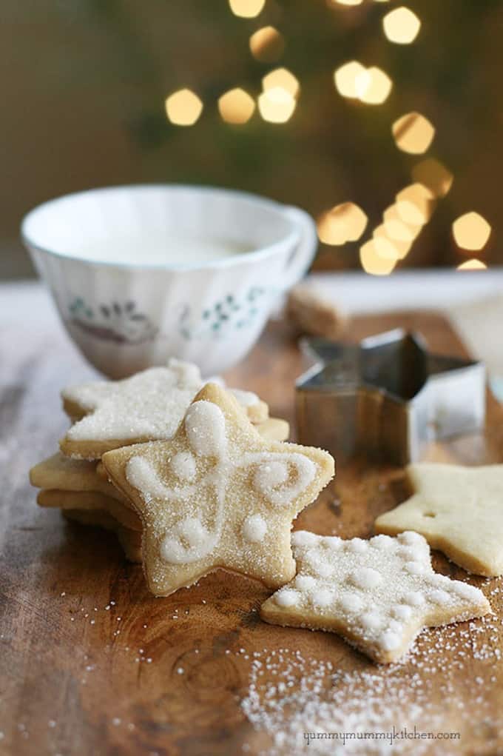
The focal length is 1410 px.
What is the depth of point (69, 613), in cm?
40.0
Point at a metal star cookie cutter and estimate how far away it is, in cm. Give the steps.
Location: (386, 396)
Edge pixels: (296, 397), (484, 395)
Span in pixels = sqrt((484 - 296)^2 + (397 - 395)^2) = 188 px
Actual span: about 6.4 cm
Distance = focal length * actual span / span in pixels = 1410 * 6.4 / 188 = 48.0 cm
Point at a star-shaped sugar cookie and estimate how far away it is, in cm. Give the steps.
Location: (217, 494)
Edge pixels: (136, 508), (331, 476)
Span in pixels = sqrt((331 - 136)^2 + (508 - 476)^2) = 198 px
Actual span: about 5.6 cm
Distance = focal length * actual span / span in pixels = 1410 * 5.6 / 198 = 39.9 cm
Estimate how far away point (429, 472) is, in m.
0.454
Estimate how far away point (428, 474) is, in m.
0.453
